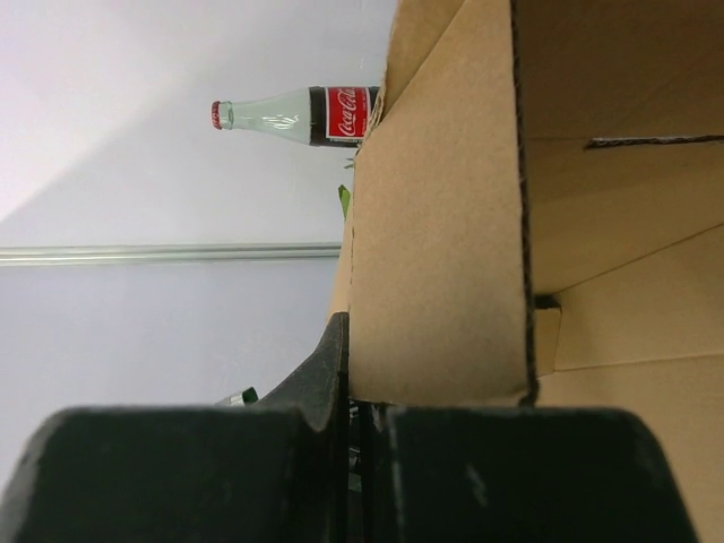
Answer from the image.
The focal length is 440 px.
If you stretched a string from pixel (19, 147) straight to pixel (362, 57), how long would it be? around 0.588m
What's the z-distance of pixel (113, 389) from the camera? around 0.830m
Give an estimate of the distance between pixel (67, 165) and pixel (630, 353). around 0.880m
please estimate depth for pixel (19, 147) around 0.730m
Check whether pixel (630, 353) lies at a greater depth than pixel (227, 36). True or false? false
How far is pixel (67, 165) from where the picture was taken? around 0.771m
